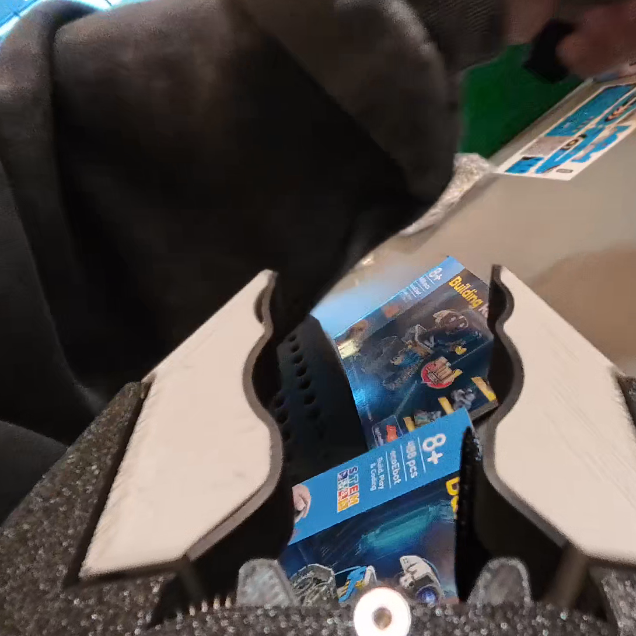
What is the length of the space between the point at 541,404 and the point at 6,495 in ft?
0.75

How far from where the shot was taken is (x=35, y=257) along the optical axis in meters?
0.25

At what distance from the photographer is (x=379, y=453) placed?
0.25 metres

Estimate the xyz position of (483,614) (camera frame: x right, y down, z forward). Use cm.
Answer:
(1.8, 3.3, 4.9)

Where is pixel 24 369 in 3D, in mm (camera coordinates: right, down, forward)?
(-130, 23, 238)

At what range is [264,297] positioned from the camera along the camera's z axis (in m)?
0.12

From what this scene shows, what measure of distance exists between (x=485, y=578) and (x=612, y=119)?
1.678 ft

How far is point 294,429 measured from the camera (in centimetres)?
32.2

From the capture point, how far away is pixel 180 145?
0.882 feet

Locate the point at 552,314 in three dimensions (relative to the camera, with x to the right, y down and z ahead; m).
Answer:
(0.055, -0.001, 0.102)

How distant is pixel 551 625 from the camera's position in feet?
0.16

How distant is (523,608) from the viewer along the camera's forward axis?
0.05 metres

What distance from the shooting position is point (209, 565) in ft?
0.22

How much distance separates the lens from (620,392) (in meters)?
0.08
